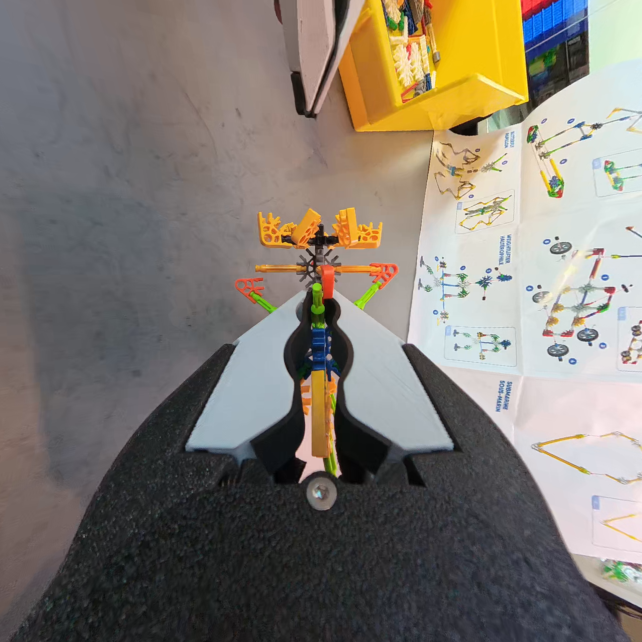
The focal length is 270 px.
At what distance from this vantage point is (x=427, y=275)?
1.175 feet

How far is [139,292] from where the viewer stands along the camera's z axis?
129mm

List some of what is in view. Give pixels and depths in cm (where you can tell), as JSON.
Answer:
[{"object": "yellow bin", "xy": [434, 69]}, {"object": "rod-and-connector toy model", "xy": [318, 250], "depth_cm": 12.8}]

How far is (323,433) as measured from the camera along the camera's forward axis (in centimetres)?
11.3

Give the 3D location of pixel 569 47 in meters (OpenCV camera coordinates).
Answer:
(2.892, -3.181, 3.138)

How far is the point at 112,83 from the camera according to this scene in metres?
0.123

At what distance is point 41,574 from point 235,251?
0.532ft

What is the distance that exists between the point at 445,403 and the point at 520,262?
1.074ft

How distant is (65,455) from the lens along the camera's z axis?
0.358 ft

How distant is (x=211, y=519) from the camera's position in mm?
48

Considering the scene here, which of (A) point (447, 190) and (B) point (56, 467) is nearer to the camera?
(B) point (56, 467)

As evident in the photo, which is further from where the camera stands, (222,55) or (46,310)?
(222,55)

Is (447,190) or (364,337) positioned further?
(447,190)

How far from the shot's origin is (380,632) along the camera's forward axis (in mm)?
37

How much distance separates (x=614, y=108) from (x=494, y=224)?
16.2 centimetres

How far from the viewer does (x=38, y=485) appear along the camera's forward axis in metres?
0.103

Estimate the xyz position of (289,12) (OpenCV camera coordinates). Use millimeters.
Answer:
(-12, -117, 102)

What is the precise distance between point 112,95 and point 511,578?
0.677 feet
